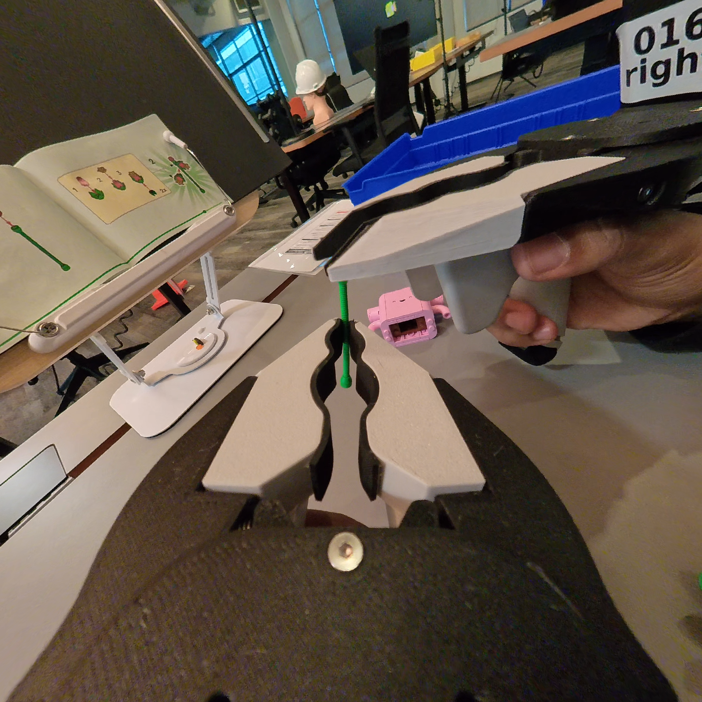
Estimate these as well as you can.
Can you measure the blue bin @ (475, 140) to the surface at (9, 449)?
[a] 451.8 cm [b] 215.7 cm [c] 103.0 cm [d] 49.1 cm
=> [b] 215.7 cm
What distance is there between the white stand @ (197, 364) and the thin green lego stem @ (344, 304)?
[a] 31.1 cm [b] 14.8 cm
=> [a] 31.1 cm
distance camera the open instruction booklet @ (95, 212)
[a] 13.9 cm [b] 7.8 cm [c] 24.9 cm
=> [c] 24.9 cm
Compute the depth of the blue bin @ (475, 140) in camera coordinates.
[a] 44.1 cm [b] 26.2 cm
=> [a] 44.1 cm
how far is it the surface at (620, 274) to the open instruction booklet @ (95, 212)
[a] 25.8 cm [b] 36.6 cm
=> [b] 36.6 cm
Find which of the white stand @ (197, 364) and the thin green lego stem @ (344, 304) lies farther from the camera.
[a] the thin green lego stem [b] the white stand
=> [b] the white stand
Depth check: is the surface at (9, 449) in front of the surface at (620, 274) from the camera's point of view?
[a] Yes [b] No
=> [b] No
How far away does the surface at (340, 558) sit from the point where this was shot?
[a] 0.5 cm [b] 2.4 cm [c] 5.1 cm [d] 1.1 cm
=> [c] 5.1 cm
